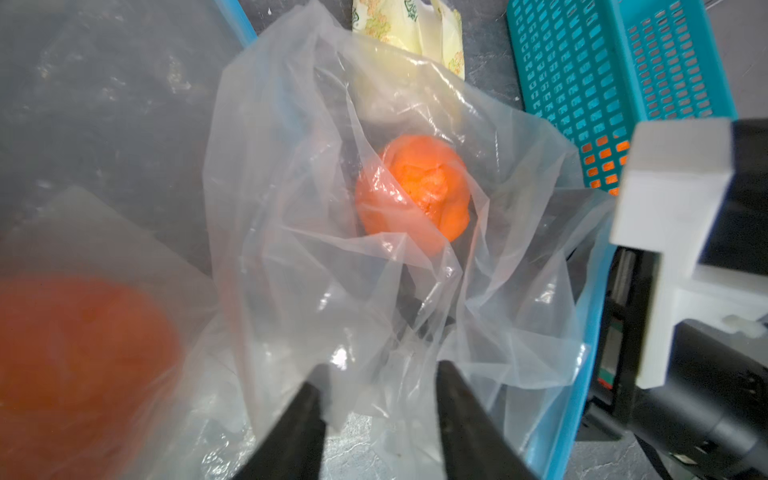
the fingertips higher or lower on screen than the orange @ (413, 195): Lower
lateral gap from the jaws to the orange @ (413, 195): Right by 0.7 inches
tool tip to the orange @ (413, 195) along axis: 3.7 inches
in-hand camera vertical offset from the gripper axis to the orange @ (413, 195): Up by 1.3 inches
